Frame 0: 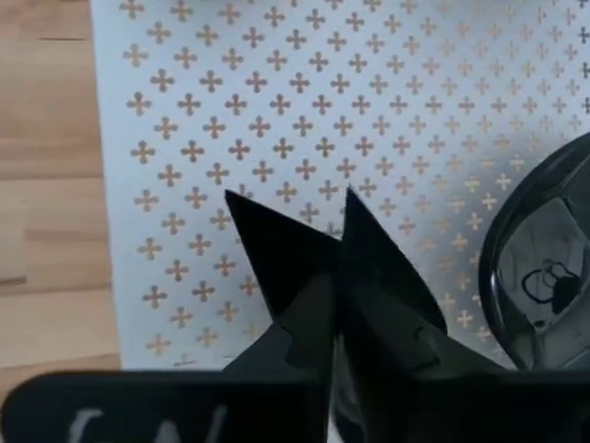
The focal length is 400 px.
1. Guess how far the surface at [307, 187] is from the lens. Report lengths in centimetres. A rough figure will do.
~15 cm
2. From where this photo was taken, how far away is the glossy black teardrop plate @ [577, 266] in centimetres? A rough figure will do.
~14 cm
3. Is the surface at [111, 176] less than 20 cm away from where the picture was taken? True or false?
True
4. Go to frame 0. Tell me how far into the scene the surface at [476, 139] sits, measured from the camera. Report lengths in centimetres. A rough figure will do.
~16 cm
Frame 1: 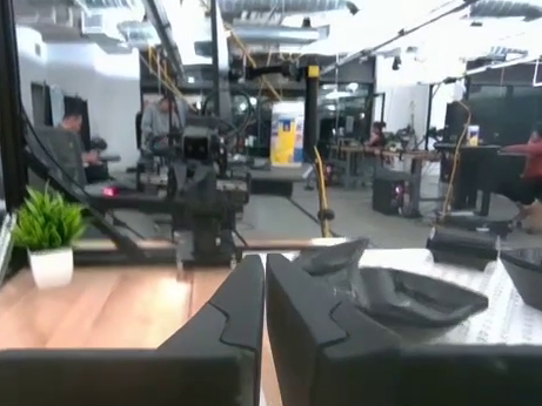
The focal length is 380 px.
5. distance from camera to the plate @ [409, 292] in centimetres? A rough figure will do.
~26 cm
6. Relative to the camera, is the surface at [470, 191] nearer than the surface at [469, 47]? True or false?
True
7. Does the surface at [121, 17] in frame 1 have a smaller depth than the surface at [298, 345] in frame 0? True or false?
False
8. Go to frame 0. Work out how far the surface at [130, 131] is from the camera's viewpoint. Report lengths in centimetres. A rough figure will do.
~13 cm
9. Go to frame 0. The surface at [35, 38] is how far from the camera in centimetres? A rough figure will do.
~25 cm
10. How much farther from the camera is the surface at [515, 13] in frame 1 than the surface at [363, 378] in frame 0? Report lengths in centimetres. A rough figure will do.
508 cm
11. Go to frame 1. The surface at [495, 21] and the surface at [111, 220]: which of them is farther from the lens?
The surface at [495, 21]
